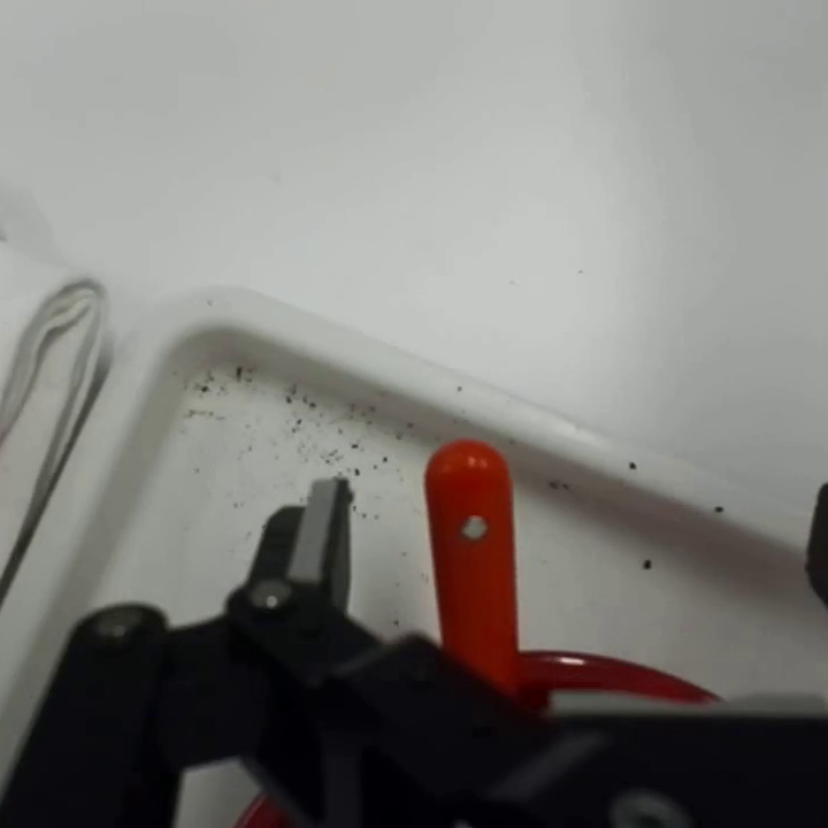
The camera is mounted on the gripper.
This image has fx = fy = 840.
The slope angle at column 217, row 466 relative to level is 3°.
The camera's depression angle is 78°.
